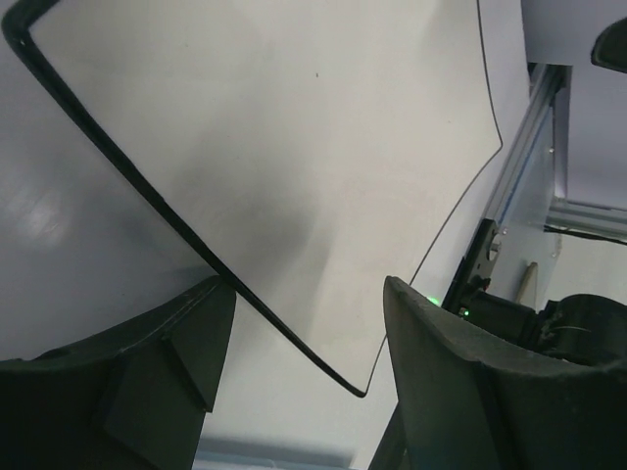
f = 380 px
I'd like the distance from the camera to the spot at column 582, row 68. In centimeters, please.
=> around 40.6 cm
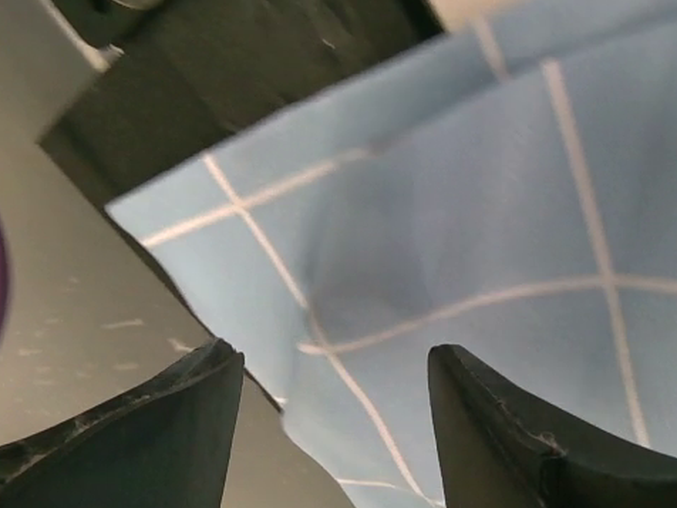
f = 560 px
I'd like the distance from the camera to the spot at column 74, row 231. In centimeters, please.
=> around 21.7 cm
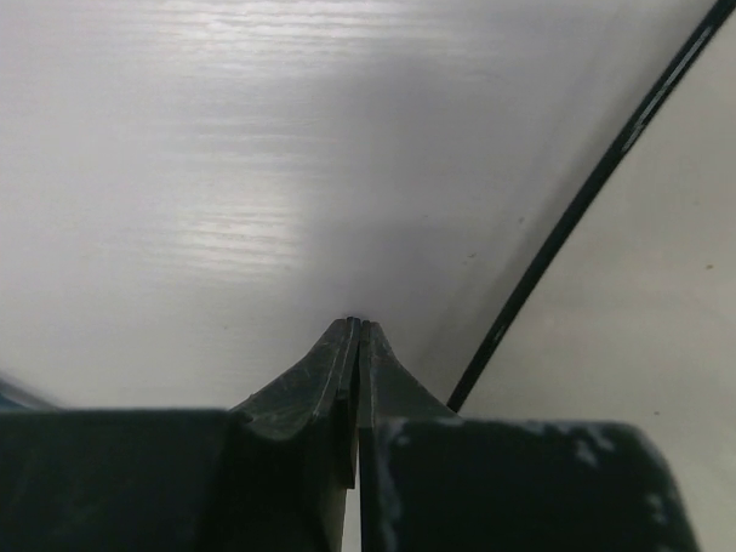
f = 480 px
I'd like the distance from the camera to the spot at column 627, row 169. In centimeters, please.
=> around 13.0 cm
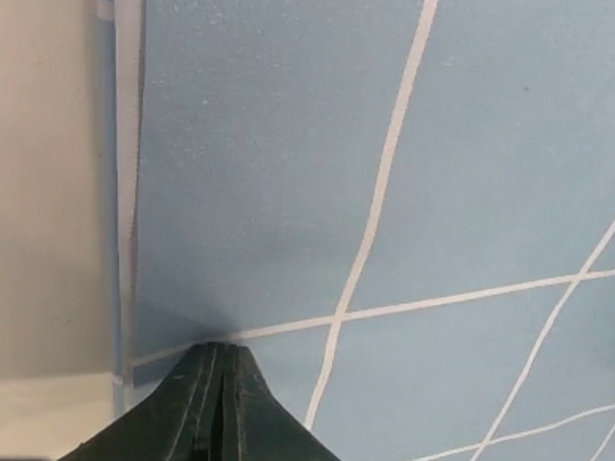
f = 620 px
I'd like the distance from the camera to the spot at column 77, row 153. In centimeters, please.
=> around 10.5 cm
